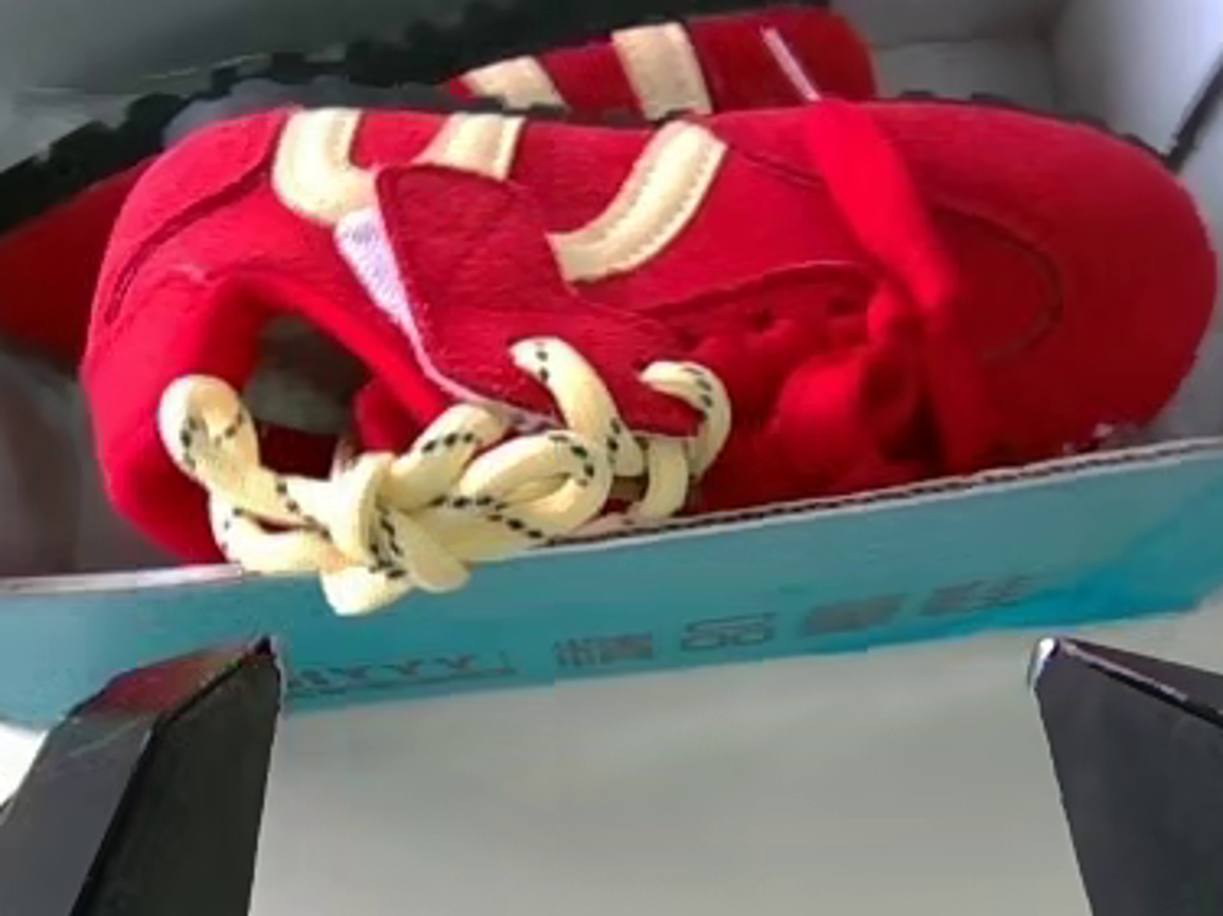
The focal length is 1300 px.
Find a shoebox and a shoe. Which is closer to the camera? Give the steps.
Shoebox: pixel (1110, 14), depth ≈ 22.1 cm
Shoe: pixel (595, 324), depth ≈ 15.9 cm
Comparison: 15.9 < 22.1
Closer to the camera: shoe
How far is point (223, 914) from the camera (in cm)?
8.7
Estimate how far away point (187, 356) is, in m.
0.161
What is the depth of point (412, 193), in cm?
16.4
